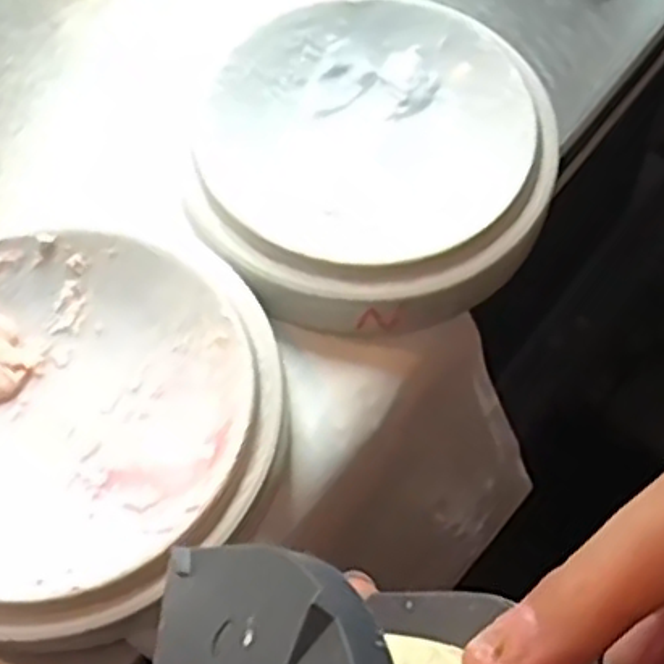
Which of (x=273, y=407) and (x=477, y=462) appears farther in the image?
(x=477, y=462)

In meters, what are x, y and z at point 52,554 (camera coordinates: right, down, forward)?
(-0.053, 0.043, 0.176)

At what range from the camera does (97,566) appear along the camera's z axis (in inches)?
6.78

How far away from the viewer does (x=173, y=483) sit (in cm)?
18.2

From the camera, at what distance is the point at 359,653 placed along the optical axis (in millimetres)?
106

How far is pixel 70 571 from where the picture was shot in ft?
0.565

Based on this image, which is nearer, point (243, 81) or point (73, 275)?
point (73, 275)

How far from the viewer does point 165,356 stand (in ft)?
0.653

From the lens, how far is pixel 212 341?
0.195 metres

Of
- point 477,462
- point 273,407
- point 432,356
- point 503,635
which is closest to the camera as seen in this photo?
point 503,635

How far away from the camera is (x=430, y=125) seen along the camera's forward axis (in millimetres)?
229

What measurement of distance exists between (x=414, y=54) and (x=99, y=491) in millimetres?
133

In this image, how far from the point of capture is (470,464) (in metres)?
0.249

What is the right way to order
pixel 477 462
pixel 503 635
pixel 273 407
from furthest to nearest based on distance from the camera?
pixel 477 462 → pixel 273 407 → pixel 503 635

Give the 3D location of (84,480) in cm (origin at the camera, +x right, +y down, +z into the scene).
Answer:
(-5.0, 3.0, 18.8)

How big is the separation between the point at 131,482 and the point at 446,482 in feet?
0.300

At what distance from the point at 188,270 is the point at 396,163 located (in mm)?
59

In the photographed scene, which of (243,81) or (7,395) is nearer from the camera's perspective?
(7,395)

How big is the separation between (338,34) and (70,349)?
0.345 ft

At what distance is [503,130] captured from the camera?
222 millimetres

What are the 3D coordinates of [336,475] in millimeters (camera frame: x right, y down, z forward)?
(1, 32, 205)

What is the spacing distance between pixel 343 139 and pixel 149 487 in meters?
0.100
